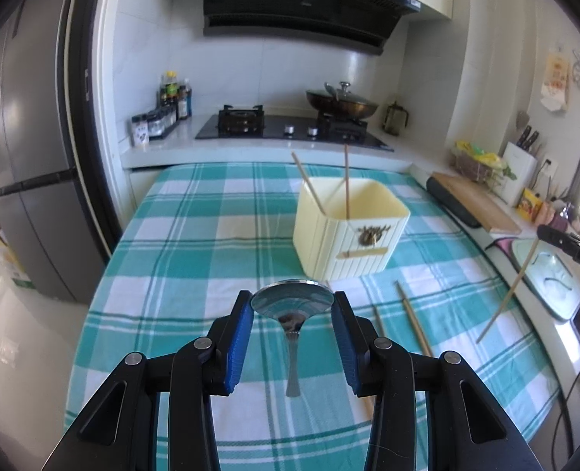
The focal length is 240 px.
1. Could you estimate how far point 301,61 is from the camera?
I'd estimate 0.97 m.
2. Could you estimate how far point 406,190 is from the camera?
I'd estimate 0.70 m.
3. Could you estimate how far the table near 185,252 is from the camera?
I'd estimate 0.40 m.
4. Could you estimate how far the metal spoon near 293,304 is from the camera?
I'd estimate 0.12 m.
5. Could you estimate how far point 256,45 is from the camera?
I'd estimate 0.89 m.
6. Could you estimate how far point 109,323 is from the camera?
I'd estimate 0.26 m.
